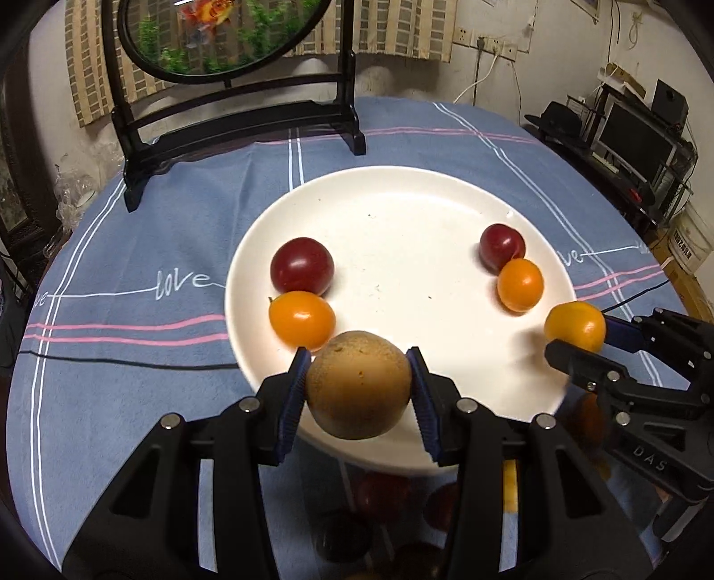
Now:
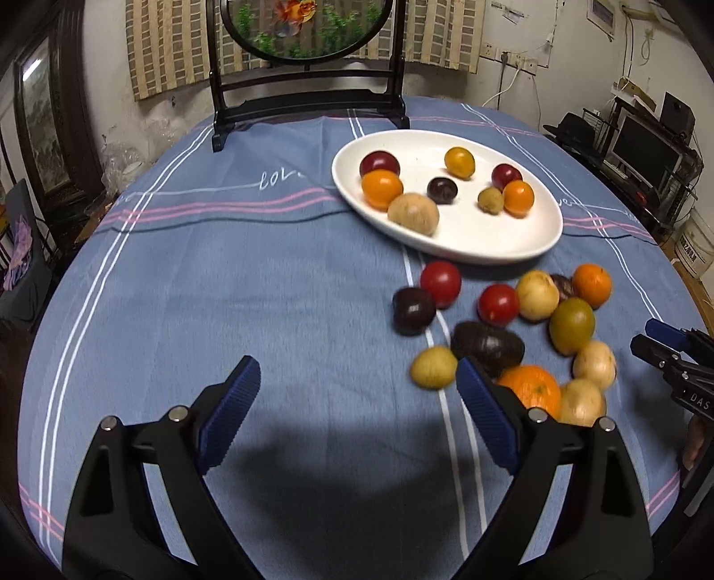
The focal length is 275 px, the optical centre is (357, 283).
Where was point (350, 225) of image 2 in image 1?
hidden
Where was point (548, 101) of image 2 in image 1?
[529, 89]
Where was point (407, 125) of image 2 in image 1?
[362, 146]
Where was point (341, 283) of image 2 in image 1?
hidden
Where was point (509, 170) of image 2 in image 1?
[507, 236]
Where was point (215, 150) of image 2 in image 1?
[130, 209]
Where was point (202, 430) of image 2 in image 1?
on the gripper
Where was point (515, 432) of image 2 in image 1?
on the gripper
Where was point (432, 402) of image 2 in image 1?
out of view
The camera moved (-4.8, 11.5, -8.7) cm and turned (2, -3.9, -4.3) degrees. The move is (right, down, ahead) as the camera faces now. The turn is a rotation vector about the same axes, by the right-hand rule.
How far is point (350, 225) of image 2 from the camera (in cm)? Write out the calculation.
Match in image 1: hidden, so can't triangulate
Depth: about 24.0 cm
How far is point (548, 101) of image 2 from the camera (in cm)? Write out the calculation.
Match in image 1: (529, 89)
Lens distortion: too large to triangulate
Depth: about 92.0 cm
